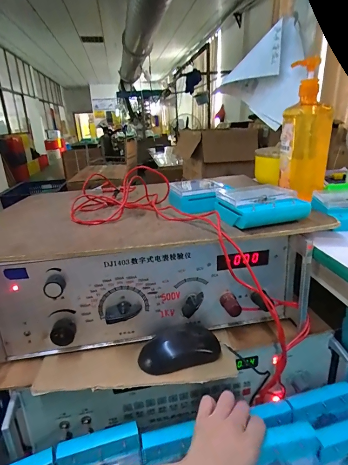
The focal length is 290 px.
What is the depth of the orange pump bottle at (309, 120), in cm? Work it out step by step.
Edges: (314, 56), (300, 199)
Actual span ≈ 27.8 cm
Apparent span = sqrt((314 - 300)^2 + (199 - 56)^2) = 144 px
Distance from the camera = focal length * actual span / apparent span = 290 * 27.8 / 144 = 56.0 cm
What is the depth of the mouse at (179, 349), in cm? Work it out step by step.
Edges: (137, 362), (219, 341)
Actual span ≈ 11.8 cm
Apparent span = sqrt((219 - 137)^2 + (362 - 341)^2) = 85 px
Distance from the camera = focal length * actual span / apparent span = 290 * 11.8 / 85 = 40.3 cm
